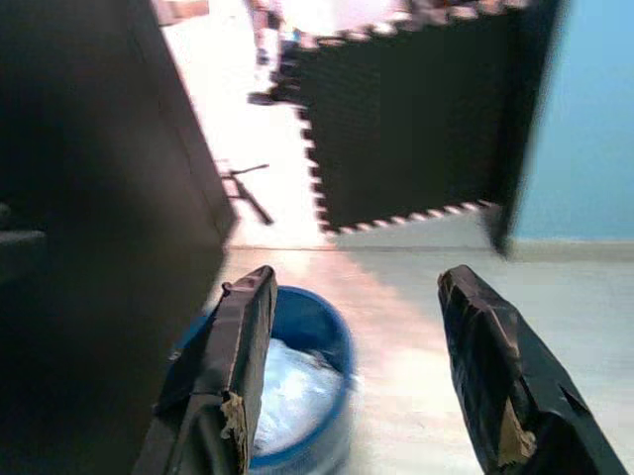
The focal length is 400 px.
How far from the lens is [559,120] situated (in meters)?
0.78

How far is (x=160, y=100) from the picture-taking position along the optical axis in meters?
0.90

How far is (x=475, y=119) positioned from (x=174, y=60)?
0.73m

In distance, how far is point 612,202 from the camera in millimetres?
865

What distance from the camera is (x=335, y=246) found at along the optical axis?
1.20m

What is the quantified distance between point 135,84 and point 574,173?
934 mm

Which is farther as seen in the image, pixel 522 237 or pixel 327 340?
pixel 522 237

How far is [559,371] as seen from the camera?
0.221 feet

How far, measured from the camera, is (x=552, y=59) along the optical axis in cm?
71.2

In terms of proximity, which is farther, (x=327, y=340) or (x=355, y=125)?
(x=355, y=125)

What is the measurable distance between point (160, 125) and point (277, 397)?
2.065 ft

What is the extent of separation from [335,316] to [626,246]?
29.42 inches

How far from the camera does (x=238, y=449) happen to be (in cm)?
6.7

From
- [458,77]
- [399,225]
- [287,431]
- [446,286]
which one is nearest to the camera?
[446,286]

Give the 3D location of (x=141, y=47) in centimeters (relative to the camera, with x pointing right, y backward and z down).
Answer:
(-36.9, -84.8, -39.2)

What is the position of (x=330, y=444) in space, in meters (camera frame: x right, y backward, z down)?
(0.022, -0.594, 0.316)

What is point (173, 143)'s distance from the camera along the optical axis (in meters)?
0.94

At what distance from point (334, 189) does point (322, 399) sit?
556 millimetres

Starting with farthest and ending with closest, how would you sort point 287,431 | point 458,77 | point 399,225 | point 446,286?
point 399,225 → point 458,77 → point 287,431 → point 446,286

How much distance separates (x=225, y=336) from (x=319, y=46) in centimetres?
86.2

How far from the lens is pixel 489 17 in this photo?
815mm

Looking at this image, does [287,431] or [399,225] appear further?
[399,225]

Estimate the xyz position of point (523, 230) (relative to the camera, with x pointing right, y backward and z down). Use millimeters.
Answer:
(498, -960, -5)
